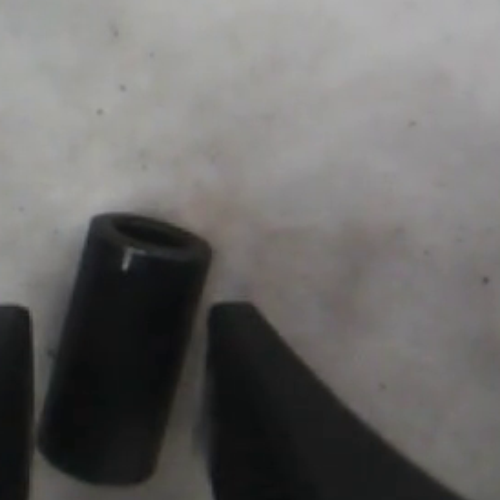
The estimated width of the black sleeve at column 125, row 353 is 1.8 cm.
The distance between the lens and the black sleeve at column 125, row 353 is 12.0 cm.
